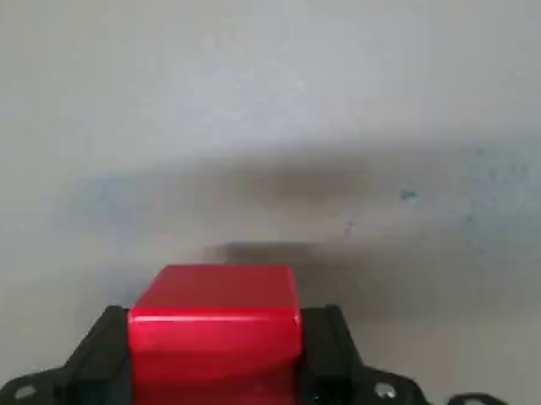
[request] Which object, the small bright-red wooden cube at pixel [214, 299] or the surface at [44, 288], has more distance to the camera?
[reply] The surface at [44, 288].
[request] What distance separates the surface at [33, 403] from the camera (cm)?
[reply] 9.4 cm.
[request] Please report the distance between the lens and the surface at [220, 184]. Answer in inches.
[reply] 9.1 in.
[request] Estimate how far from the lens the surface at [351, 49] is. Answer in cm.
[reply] 22.0 cm.
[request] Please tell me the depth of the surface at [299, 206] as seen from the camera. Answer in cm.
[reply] 23.1 cm.
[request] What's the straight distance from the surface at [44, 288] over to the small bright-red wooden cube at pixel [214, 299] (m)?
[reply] 0.154 m.
